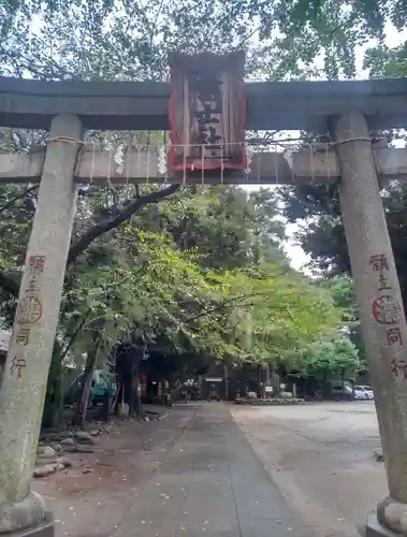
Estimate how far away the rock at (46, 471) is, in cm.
728.5
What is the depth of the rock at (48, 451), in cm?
868.0
